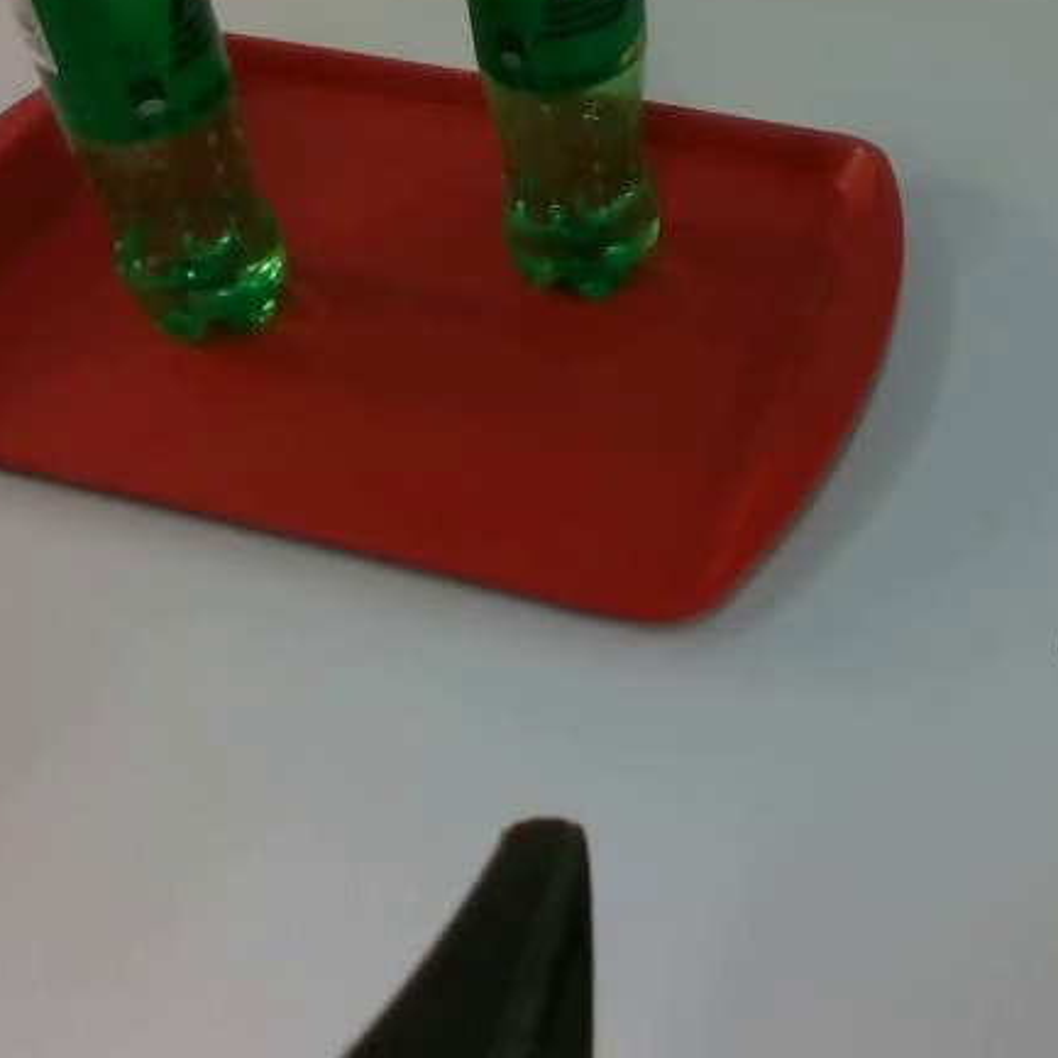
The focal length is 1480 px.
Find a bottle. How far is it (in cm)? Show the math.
Position in the image: (111, 1)
Edge pixels: (62, 125), (230, 75)
Size in the image = √((230 - 62)² + (125 - 75)²) = 175 px
Actual size ≈ 5.7 cm
Distance from the camera = focal length × actual size / size in the image = 1480 × 5.7 / 175 = 48.2 cm
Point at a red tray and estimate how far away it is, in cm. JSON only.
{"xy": [438, 416], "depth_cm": 53.8}
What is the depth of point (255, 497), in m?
0.517
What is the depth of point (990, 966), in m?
0.396
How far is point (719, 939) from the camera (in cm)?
40.4
